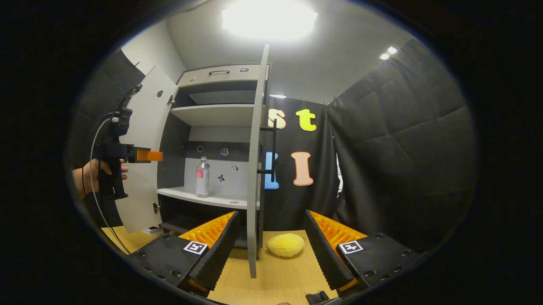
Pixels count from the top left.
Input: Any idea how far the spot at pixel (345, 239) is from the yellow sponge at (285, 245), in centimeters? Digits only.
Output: 58.4
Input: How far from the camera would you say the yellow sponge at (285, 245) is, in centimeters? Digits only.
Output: 50.1
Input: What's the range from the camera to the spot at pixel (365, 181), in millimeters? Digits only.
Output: 704
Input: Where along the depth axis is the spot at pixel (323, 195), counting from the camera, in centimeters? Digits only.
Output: 97.8
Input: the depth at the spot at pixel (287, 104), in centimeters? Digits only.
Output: 115.2
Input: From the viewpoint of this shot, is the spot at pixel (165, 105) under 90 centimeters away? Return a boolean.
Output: True
